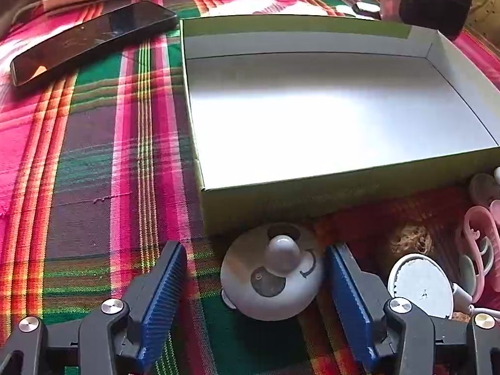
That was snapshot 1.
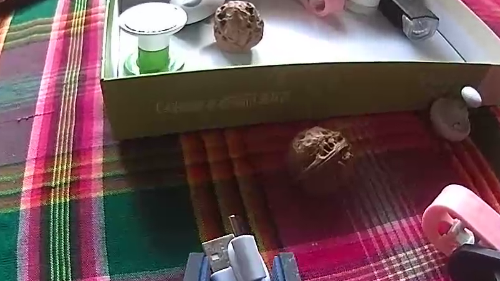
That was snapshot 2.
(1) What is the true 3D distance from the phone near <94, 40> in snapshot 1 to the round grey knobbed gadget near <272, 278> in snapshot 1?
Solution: 9.2 inches
